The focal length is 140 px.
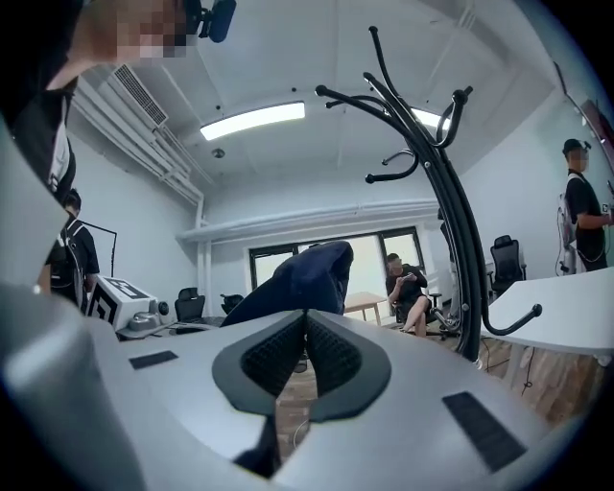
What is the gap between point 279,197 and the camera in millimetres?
2556

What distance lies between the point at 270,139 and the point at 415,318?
3158 millimetres

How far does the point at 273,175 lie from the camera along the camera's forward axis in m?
2.671

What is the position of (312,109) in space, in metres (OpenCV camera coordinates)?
(0.047, -1.858, 1.651)

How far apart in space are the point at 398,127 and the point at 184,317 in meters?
2.431

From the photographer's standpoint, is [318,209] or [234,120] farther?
[318,209]

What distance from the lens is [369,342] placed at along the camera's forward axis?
0.066 meters

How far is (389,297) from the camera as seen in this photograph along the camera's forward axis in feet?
5.813

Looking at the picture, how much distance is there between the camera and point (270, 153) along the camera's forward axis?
2308 mm

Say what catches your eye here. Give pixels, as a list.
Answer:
- cap (308, 274)
- rack (451, 222)

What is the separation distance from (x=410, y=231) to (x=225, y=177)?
13.692 ft

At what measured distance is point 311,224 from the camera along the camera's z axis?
2.483 m

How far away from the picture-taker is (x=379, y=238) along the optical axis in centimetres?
288.9

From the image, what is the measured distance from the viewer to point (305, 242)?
276.9 cm

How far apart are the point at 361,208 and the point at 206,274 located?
2860 mm

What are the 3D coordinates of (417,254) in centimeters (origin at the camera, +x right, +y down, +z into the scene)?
(245.8, 31.5, 283.8)

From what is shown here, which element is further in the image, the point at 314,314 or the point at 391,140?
the point at 391,140

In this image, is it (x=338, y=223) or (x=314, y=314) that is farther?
(x=338, y=223)
